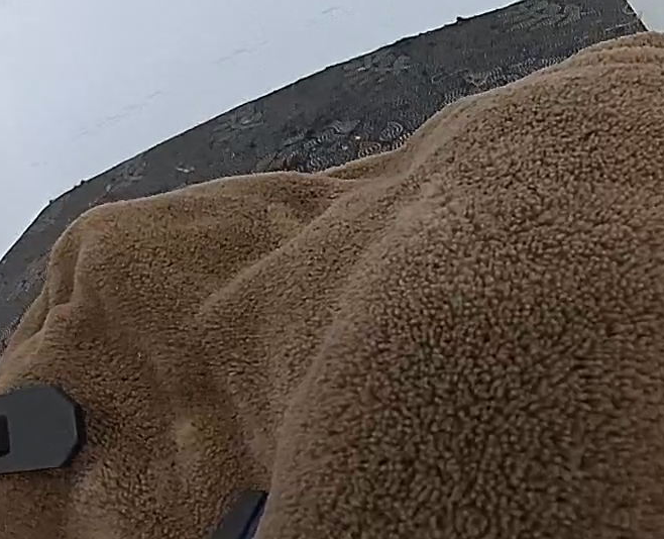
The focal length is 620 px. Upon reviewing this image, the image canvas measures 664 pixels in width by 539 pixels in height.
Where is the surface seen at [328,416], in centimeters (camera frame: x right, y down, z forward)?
(-0.1, 1.9, 8.2)

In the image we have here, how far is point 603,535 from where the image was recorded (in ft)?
0.196

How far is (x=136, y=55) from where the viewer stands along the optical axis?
2.092 feet

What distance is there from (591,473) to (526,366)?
0.052ft

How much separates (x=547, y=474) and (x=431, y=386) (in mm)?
19

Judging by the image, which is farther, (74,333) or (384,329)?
(74,333)

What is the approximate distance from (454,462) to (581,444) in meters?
0.015

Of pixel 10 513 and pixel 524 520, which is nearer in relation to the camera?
pixel 524 520

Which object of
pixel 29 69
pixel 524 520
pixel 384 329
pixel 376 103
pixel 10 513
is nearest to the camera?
pixel 524 520

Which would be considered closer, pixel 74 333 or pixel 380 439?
pixel 380 439

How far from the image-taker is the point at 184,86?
654 mm

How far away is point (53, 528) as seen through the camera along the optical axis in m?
0.140

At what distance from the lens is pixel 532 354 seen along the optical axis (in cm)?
7.5

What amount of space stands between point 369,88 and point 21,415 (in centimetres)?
39.7

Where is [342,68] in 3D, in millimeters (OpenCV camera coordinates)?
(6, -190, 570)

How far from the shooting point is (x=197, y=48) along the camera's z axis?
0.619m

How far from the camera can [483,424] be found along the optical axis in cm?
7.1

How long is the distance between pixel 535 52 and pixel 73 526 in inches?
15.52

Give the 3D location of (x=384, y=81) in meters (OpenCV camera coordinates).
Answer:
(0.039, -0.149, 0.480)

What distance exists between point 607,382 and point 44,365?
146 mm

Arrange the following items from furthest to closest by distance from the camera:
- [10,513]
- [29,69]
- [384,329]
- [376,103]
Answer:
[29,69] → [376,103] → [10,513] → [384,329]

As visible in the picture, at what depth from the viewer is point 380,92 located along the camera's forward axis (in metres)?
0.462

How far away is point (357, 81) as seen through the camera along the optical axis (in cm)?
51.6
